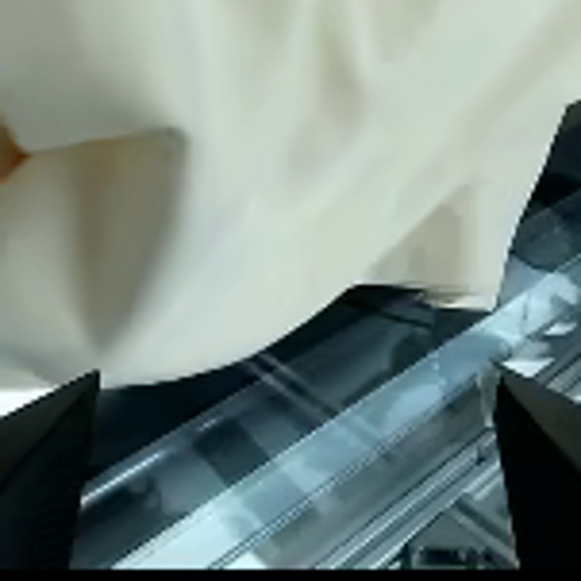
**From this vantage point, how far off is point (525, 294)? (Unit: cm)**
48.2 centimeters.

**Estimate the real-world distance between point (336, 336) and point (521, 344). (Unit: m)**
0.171 meters.

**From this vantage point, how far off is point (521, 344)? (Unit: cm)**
51.3 centimeters.

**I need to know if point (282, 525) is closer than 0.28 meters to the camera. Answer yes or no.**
No.

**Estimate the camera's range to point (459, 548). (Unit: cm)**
46.9 centimeters.

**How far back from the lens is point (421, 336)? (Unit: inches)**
16.9 inches.

